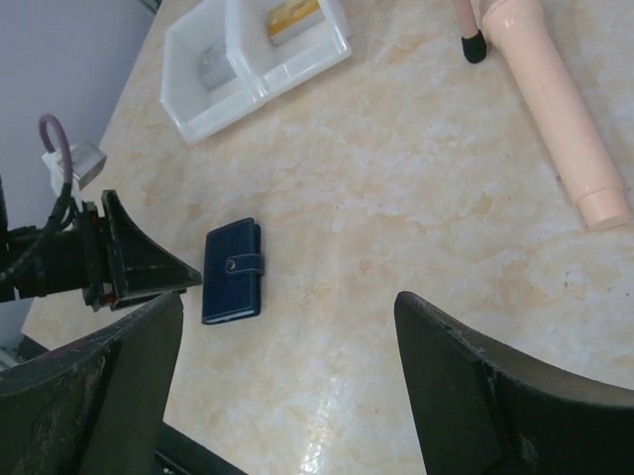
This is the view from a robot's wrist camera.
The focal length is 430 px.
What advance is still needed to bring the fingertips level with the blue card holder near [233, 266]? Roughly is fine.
19 centimetres.
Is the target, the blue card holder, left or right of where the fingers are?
Left.
